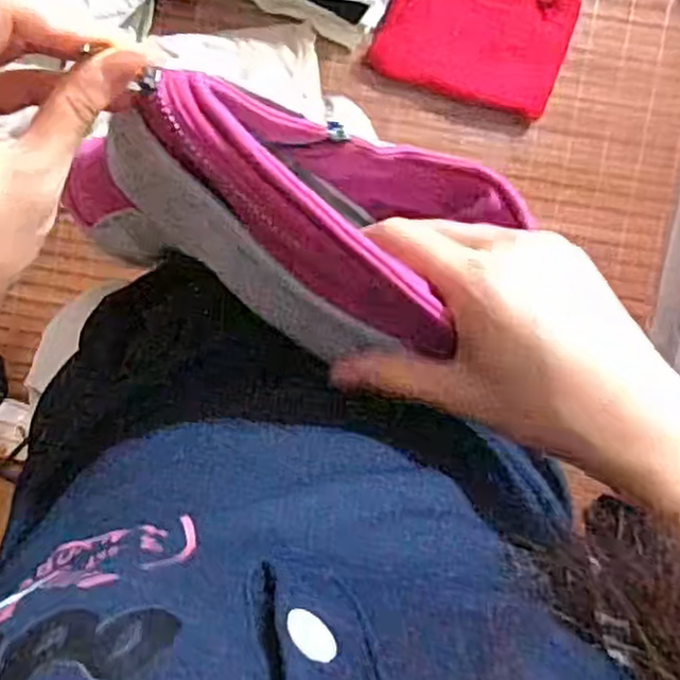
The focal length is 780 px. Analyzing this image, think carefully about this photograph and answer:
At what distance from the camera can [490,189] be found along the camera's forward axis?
0.45 meters

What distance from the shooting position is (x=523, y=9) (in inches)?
49.54

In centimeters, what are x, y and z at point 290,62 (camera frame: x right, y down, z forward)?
(-8.7, -48.0, 127.0)

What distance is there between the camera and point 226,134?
282 mm

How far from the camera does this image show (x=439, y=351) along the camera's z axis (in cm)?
34.0

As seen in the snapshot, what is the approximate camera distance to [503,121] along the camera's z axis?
1.34 metres

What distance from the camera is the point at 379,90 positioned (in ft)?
4.34

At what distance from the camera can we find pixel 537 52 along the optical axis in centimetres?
128.8

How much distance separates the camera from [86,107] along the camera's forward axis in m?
0.26

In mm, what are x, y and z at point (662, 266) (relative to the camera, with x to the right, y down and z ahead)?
(554, -144, 1443)

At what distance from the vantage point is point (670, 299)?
1.45 meters

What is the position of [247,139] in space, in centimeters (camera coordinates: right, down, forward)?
(-3.5, -7.7, 28.2)
